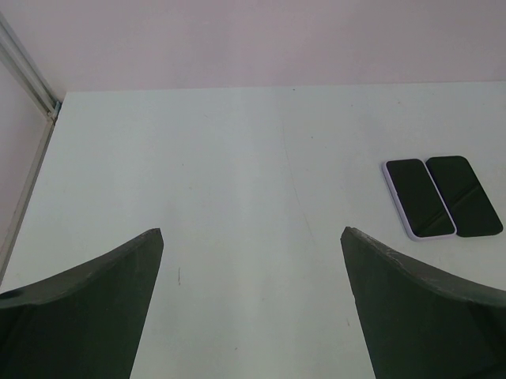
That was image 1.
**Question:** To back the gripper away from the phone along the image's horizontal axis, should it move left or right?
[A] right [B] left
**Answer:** B

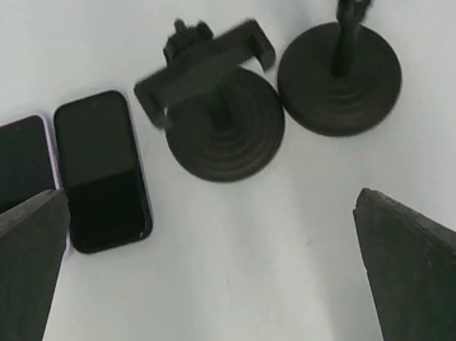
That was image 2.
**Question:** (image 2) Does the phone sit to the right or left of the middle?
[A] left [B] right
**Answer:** A

